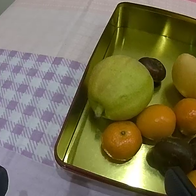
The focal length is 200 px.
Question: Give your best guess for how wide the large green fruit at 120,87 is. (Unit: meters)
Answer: 0.062 meters

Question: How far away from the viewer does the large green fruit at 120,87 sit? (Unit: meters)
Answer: 0.169 meters

